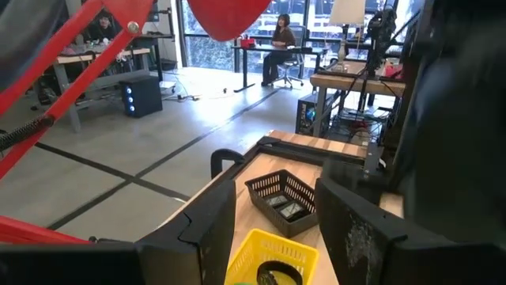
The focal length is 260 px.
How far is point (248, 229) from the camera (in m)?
0.502
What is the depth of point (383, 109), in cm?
314.6
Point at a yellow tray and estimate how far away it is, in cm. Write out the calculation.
Location: (264, 248)
Opposite edges: (234, 256), (318, 256)
Apparent size = 318 - 234 = 84 px
Physical size ≈ 12.4 cm
Depth = focal length · physical size / apparent size = 260 · 12.4 / 84 = 38.4 cm
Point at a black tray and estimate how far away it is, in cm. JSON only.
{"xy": [280, 181], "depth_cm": 60.7}
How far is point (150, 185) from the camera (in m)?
2.094
